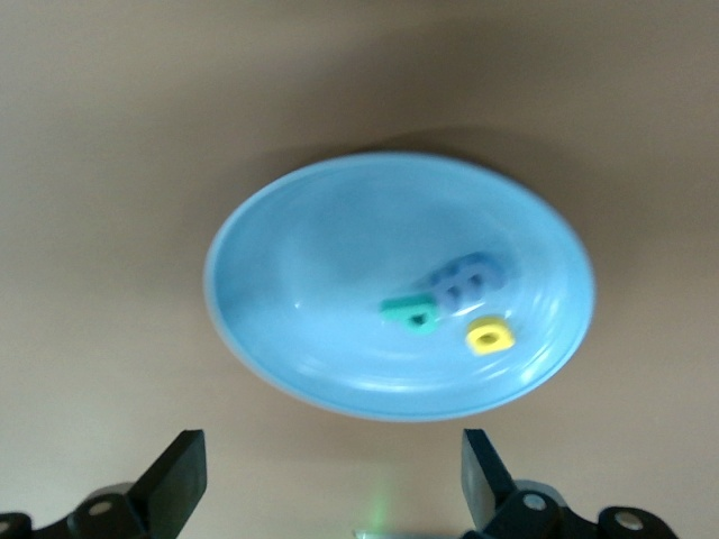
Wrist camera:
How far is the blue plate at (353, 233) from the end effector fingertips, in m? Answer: 0.10
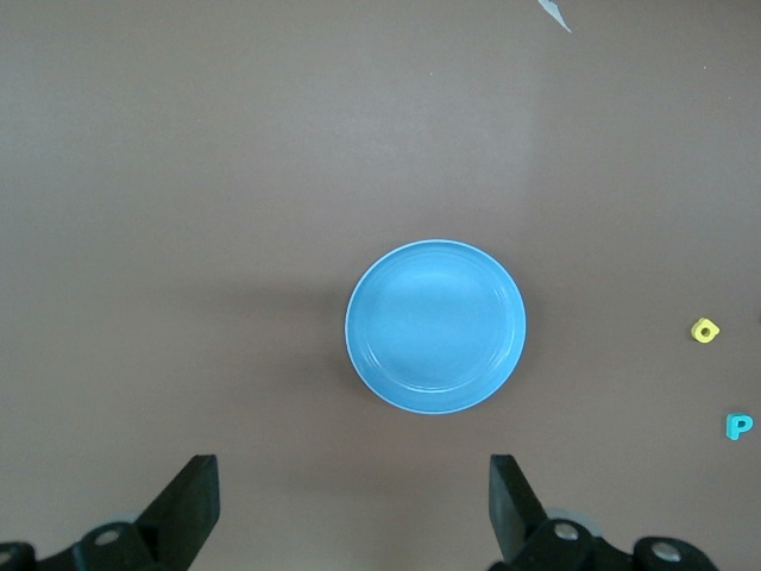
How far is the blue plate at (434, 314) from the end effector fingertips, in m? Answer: 0.37
